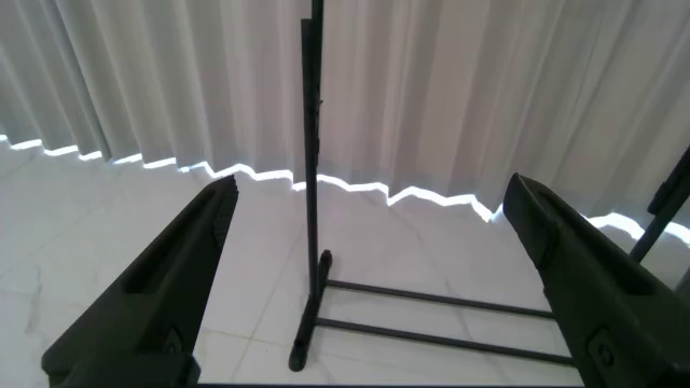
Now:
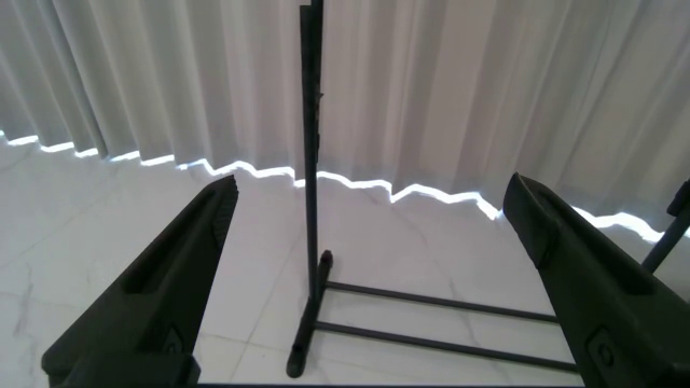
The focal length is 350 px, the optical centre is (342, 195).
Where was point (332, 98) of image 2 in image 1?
[330, 102]
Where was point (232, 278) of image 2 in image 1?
[234, 277]
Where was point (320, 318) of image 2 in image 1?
[321, 315]
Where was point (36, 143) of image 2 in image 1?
[39, 147]
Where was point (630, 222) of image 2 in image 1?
[620, 222]
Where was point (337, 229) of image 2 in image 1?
[336, 229]
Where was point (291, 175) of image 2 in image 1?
[290, 178]
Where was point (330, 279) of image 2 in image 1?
[330, 278]
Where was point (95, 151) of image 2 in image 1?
[99, 154]
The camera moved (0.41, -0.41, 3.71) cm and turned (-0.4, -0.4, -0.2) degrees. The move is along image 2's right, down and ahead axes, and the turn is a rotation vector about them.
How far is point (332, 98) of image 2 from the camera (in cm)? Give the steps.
Match in image 1: (330, 102)
Lens distortion: small
Corrected for the turn = (330, 102) rotated by (0.4, 0.4, 0.2) degrees = (333, 99)
Parallax in x = 333 − 332 = 1 px, too small to triangulate
Depth ≈ 136.1 cm
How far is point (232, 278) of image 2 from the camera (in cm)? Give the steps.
Match in image 1: (234, 277)
Lens distortion: small
Corrected for the turn = (234, 277) rotated by (0.4, 0.4, 0.2) degrees = (237, 274)
Parallax in x = 237 − 232 = 5 px, too small to triangulate
Depth ≈ 104.8 cm
